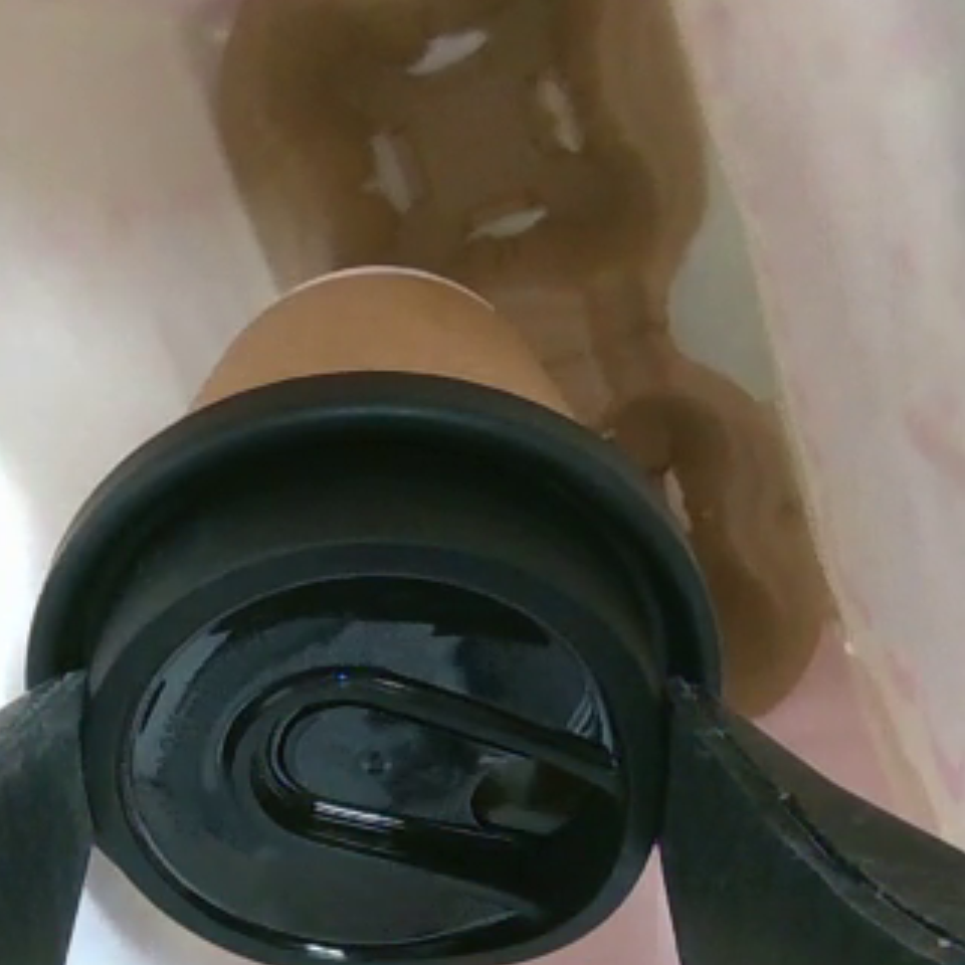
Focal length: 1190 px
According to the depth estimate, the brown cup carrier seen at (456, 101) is 11.0 in from the camera.
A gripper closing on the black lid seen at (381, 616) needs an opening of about 3.0 in.
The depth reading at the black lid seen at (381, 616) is 5.2 in.
